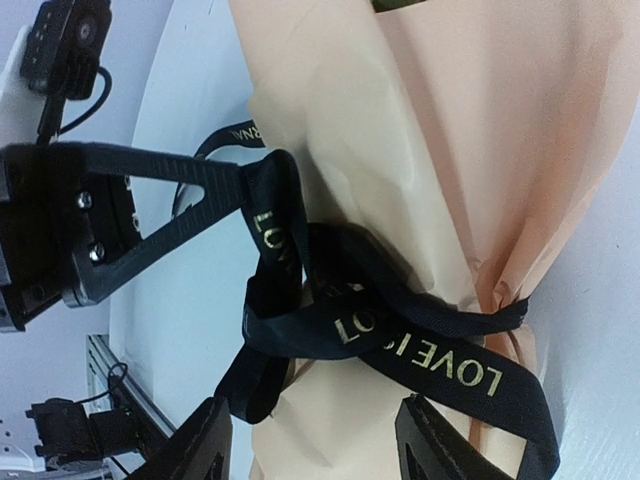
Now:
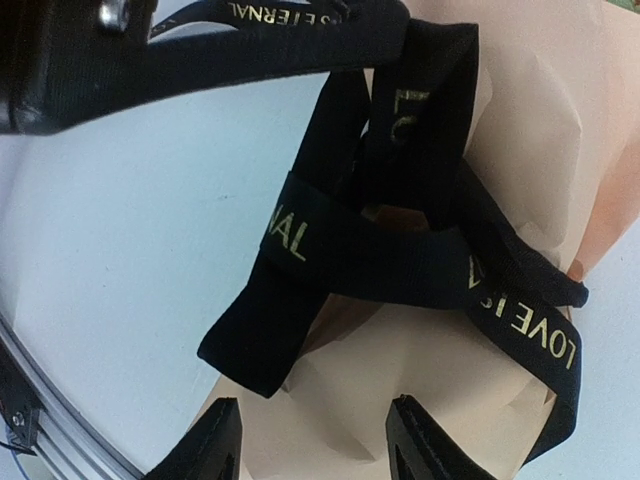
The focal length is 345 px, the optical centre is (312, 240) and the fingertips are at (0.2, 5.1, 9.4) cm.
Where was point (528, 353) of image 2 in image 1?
[432, 385]
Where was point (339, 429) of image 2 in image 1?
[307, 444]
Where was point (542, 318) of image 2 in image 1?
[447, 351]
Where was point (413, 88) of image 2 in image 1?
[260, 212]
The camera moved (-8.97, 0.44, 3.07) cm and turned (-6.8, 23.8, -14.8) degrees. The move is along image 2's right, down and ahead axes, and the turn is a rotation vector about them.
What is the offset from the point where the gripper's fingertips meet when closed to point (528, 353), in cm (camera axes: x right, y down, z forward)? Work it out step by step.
Match in image 1: (432, 385)
Lens distortion: too large to triangulate
Estimated depth: about 9.4 cm
Right of the camera: about 7.1 cm
Down from the camera: about 3.7 cm
From the fingertips = (right, down, depth) - fingertips = (7.1, 3.7, 9.4) - (0.2, 5.1, 9.4) = (6.9, -1.4, 0.0) cm
If I closed now, would that point be between the fingertips? no
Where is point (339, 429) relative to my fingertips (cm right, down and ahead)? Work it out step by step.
Match in image 1: (307, 444)
Lens distortion: large, but it mostly cancels out here
Without the rotation = (307, 444) rotated by (6.8, -23.8, 14.8) degrees = (108, 386)
Parallax in x = 108 - 339 = -231 px
Pixels from centre = 108 - 312 = -204 px
Depth = (focal length * move right - pixels from centre * move ahead) / parallax = (345 * (-8.97) - (-204) * 3.07) / (-231) = (-3094.65 - (-626.28)) / (-231) = -2468.37 / (-231) = 10.7 cm
Right of the camera: about 0.9 cm
Down from the camera: about 6.6 cm
From the fingertips = (right, down, depth) - fingertips = (0.9, 6.6, 10.7) - (0.2, 5.1, 9.4) = (0.7, 1.5, 1.3) cm
If I closed now, would that point be between the fingertips? maybe
